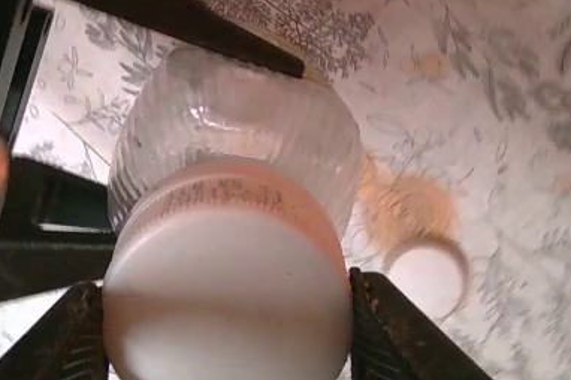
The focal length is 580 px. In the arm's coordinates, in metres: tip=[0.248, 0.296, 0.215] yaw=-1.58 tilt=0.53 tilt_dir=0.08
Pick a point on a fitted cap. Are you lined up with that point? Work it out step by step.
Fitted cap: pixel (218, 293)
Spot straight below the gripper: (225, 306)
Gap right in the image ~ 0.000 m
Gap up in the image ~ 0.004 m
Image right, in the arm's axes = (cos(yaw), sin(yaw)) = (cos(-1.58), sin(-1.58)) = (-0.009, -1.000)
Image up, in the arm's axes = (-sin(yaw), cos(yaw)) = (1.000, -0.009)
Move = gap right * image right + gap up * image up = 0.000 * (-0.009, -1.000) + 0.004 * (1.000, -0.009) = (0.004, 0.000) m
Target = tip + move = (0.248, 0.296) + (0.004, 0.000) = (0.252, 0.296) m
Length of the move = sqrt(0.004**2 + 0.000**2) = 0.004 m
Lined up (within 0.02 m)? 0.004 < 0.02, so yes
